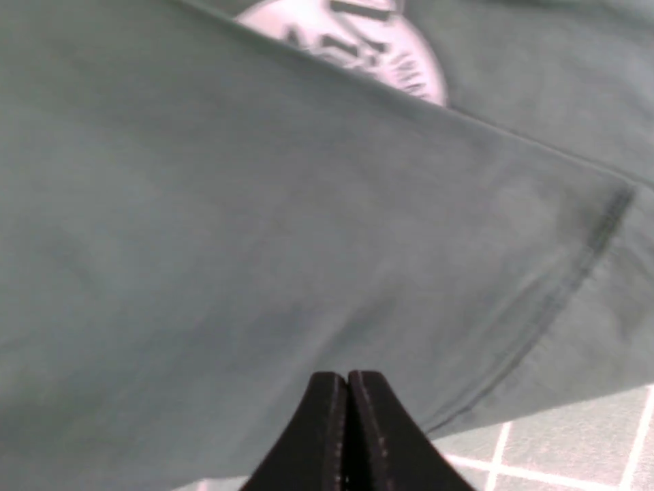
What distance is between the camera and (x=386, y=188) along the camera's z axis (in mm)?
213

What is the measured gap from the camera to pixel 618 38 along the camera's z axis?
0.212 m

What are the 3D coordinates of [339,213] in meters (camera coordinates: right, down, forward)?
(0.004, -0.011, 0.212)

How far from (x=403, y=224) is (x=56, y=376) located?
0.128 meters

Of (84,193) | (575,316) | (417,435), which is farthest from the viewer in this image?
(575,316)

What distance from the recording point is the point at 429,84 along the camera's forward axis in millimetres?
210

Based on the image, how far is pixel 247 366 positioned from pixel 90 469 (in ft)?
0.213

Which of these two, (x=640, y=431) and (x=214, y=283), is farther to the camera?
(x=640, y=431)

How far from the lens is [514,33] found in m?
0.210

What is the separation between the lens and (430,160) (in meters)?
0.213

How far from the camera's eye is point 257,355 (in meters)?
0.215

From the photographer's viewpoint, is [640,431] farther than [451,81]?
Yes

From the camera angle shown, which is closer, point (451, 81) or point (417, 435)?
point (417, 435)

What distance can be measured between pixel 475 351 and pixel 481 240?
4.1 centimetres

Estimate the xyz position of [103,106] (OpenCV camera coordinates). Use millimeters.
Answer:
(-71, -44, 199)

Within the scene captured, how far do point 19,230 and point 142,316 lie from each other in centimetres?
4.8

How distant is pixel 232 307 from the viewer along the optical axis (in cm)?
21.1

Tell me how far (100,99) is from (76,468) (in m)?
0.126

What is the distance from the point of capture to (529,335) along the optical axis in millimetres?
225

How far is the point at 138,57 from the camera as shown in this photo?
19.9 centimetres

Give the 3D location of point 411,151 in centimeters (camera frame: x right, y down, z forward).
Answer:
(2.9, -3.2, 21.2)

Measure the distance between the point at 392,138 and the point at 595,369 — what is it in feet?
0.376

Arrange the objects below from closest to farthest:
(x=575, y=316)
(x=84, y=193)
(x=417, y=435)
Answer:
(x=417, y=435) → (x=84, y=193) → (x=575, y=316)
